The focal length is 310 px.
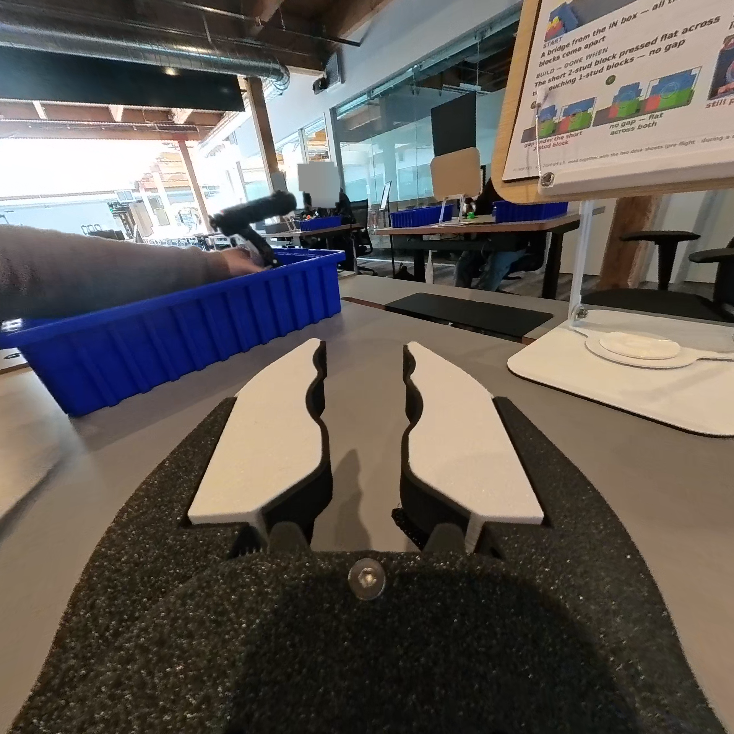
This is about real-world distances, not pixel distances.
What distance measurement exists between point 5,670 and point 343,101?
6.410 m

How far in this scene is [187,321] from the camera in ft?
1.225

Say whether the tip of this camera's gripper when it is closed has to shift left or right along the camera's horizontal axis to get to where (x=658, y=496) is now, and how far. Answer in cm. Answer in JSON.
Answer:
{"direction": "right", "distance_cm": 16.6}

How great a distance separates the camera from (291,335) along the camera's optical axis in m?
0.480

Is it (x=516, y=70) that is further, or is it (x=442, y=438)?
(x=516, y=70)

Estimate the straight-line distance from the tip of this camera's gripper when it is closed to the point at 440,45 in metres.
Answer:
4.972

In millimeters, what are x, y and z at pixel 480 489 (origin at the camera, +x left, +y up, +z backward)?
(-24, -26, -66)

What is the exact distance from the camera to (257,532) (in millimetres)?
62

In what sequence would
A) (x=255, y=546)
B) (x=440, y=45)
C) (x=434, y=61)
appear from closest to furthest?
(x=255, y=546), (x=440, y=45), (x=434, y=61)

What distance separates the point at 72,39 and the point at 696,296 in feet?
18.106

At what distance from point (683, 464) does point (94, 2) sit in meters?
5.674

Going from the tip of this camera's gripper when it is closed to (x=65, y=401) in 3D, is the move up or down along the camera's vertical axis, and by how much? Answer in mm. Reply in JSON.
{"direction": "down", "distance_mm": 45}

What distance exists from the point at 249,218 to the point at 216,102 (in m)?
5.620

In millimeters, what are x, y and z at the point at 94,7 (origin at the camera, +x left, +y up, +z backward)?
(2801, 3697, -3167)

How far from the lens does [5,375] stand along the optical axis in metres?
0.467

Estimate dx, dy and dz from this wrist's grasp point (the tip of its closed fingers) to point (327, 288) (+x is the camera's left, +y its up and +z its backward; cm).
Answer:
(6.5, 12.1, -37.1)

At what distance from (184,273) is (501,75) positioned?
195.25 inches

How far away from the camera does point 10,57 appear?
3.179 meters

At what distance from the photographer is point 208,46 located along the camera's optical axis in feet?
12.378

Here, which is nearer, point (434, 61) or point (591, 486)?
point (591, 486)

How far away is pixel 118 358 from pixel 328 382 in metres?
0.230

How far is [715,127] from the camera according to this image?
21.7 centimetres

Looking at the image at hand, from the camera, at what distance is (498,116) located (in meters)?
3.520

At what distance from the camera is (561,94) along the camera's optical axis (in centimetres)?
28.5

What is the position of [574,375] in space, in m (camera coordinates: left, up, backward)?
(-0.192, -0.008, -0.285)

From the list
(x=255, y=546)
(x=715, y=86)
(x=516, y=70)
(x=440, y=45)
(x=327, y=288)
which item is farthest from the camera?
(x=440, y=45)

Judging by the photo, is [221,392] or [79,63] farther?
[79,63]
